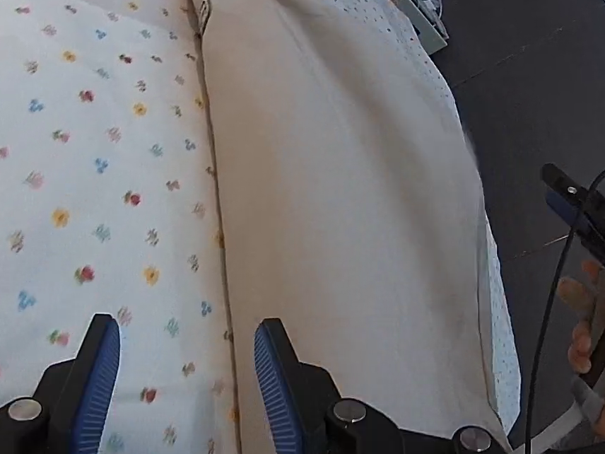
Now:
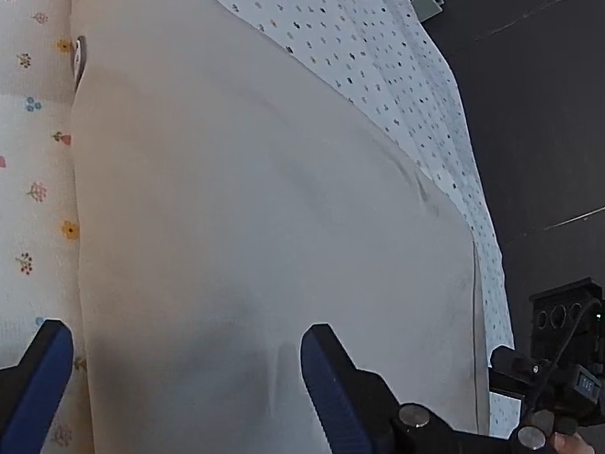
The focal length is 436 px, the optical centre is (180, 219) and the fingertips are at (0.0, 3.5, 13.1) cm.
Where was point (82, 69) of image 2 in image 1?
[208, 15]
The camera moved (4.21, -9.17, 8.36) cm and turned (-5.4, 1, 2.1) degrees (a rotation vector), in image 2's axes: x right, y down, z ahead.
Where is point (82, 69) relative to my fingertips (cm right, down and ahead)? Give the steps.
Match in image 1: (208, 15)
Lens distortion: too large to triangulate
Depth by eye ≈ 15.5 cm
Right of the camera ≈ -3.7 cm
Down from the camera ≈ -5.7 cm
From the fingertips = (right, down, depth) - fingertips = (-3.7, -5.7, 15.5) - (0.0, 3.5, 13.1) = (-3.7, -9.2, 2.4) cm
Between the fingers? no
